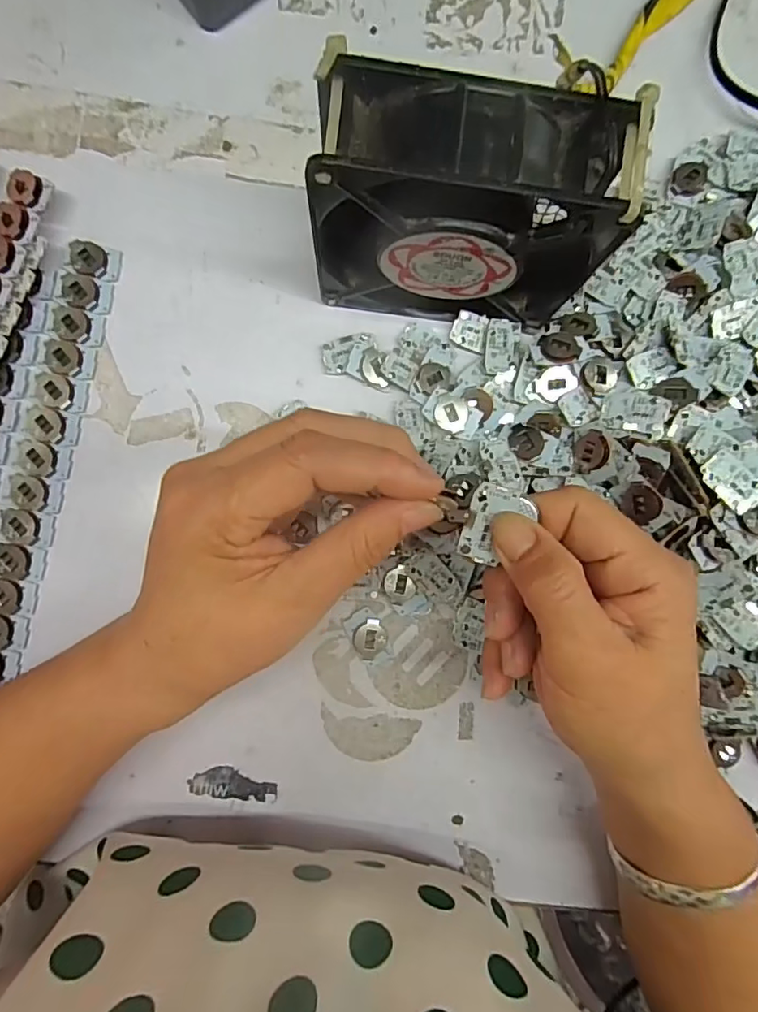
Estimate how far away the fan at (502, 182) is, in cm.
23.8
